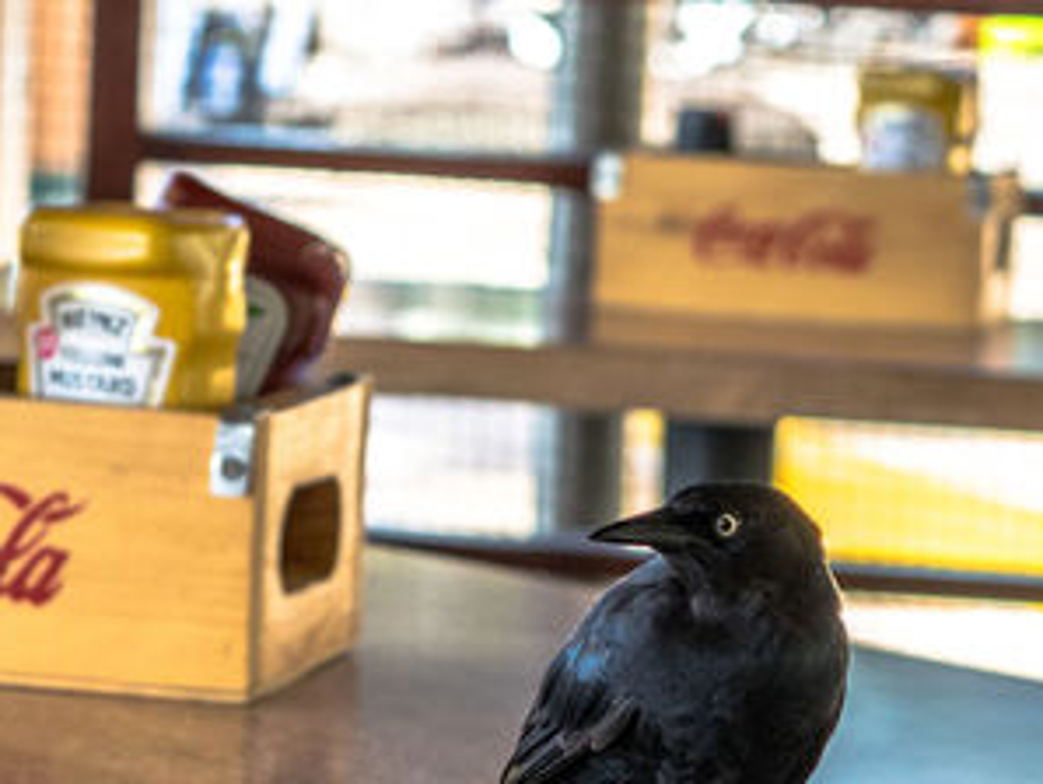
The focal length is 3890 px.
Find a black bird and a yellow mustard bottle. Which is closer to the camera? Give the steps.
Black bird: at (680, 708), depth ≈ 112.3 cm
Yellow mustard bottle: at (131, 306), depth ≈ 149.5 cm
Compare the depths: 112.3 < 149.5
Closer to the camera: black bird
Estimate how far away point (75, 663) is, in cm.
152.9
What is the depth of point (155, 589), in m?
1.525
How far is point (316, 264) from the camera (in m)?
1.637
